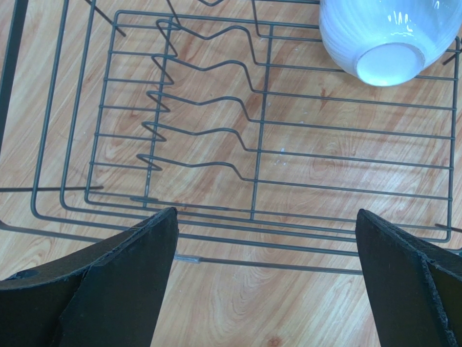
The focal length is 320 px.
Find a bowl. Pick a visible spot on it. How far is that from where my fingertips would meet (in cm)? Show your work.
Where the fingertips would meet: at (266, 219), depth ≈ 14.9 cm
Bowl: at (388, 37), depth ≈ 24.0 cm
Forward = object depth - fingertip depth = 24.0 - 14.9 = 9.1 cm
Right of the fingertips ≈ 9.2 cm
Down from the fingertips ≈ -12.7 cm
Total distance = √(forward² + right² + down²) = √(9.1² + 9.2² + (-12.7)²) = 18.1 cm
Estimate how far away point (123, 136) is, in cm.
34.9
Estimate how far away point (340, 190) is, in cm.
33.5
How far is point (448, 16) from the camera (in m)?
0.24
